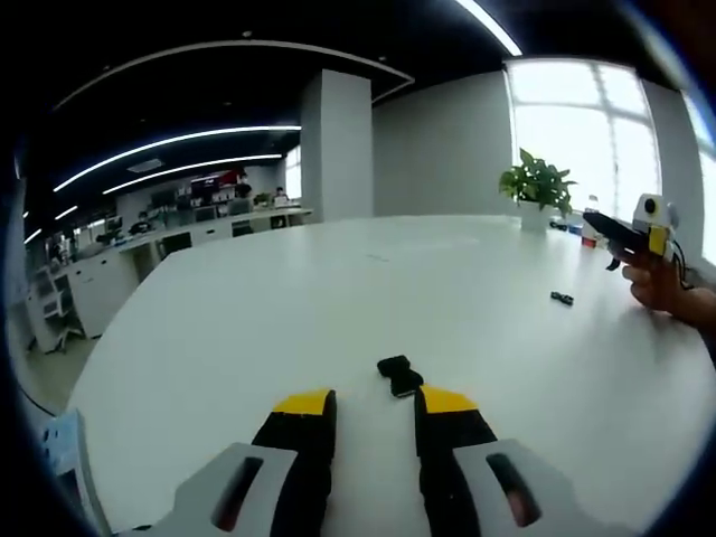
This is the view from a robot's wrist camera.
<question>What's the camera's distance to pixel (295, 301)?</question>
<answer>In this image, the depth of pixel (295, 301) is roughly 9.9 in.</answer>
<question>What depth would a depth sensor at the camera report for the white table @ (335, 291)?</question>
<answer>From the lens, the white table @ (335, 291) is about 10.9 in away.</answer>
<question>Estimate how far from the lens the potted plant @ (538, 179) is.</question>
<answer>The potted plant @ (538, 179) sits 30.6 in from the camera.</answer>
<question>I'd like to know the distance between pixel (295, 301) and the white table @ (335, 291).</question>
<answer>As the crow flies, pixel (295, 301) to the white table @ (335, 291) is 1.9 in.</answer>
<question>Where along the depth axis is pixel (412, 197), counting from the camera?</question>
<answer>The range from the camera to pixel (412, 197) is 128.4 in.</answer>
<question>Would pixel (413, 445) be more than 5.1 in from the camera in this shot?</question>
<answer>no</answer>
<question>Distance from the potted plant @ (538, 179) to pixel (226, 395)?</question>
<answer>From pixel (226, 395) to the potted plant @ (538, 179) it is 46.8 in.</answer>
